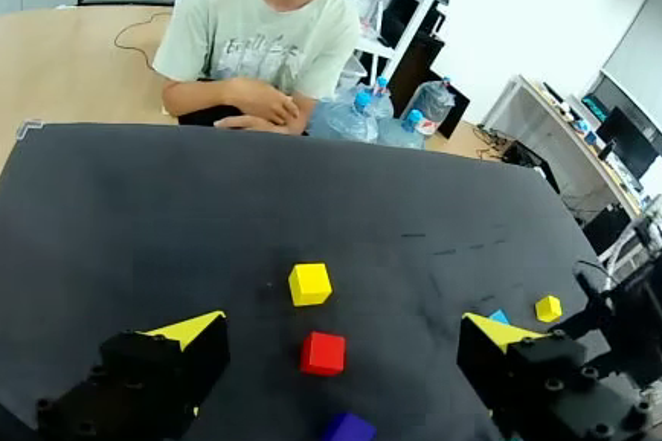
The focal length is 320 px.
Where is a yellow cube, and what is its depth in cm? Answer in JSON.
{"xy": [308, 281], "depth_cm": 28.5}
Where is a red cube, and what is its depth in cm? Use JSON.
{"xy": [322, 354], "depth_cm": 24.4}
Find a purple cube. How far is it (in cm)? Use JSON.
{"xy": [350, 434], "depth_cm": 20.2}
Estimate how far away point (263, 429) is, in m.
0.20
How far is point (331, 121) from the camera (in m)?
1.24
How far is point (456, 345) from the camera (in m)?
0.33
